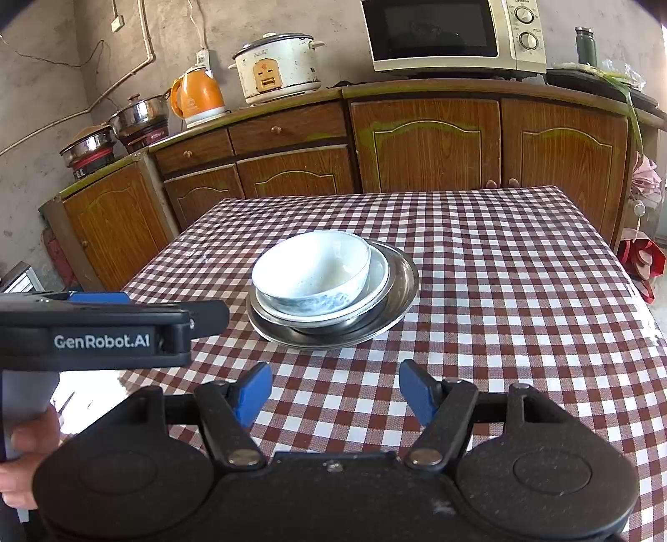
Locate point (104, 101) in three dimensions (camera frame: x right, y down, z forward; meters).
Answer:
(-1.539, -1.278, 1.336)

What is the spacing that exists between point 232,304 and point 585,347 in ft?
1.510

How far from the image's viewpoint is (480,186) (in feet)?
2.242

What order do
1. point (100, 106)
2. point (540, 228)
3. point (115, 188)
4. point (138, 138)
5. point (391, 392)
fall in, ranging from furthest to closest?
point (100, 106)
point (138, 138)
point (115, 188)
point (540, 228)
point (391, 392)

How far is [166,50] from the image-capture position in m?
1.074

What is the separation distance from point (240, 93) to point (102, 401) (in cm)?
137.1

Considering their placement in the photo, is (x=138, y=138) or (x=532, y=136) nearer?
(x=532, y=136)

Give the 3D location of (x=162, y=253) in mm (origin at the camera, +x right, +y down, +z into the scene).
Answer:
(-382, -86, 611)

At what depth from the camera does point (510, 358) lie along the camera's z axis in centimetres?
27.1

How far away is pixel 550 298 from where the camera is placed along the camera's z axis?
12.60 inches

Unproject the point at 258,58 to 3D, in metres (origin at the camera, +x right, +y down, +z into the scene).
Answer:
(-0.233, -0.714, 0.732)

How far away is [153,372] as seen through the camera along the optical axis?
0.347m

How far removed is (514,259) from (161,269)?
63.4 centimetres

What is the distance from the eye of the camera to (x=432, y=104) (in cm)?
60.6

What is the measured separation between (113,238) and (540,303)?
4.447ft

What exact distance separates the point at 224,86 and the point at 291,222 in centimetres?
108.5

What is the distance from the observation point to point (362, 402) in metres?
0.272

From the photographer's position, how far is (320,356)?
1.070 ft

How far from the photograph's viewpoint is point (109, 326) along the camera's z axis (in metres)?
0.078

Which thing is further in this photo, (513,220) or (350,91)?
(350,91)

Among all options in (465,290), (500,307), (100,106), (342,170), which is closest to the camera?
(500,307)

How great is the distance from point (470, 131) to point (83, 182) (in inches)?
51.91

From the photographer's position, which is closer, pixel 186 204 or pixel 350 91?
pixel 350 91
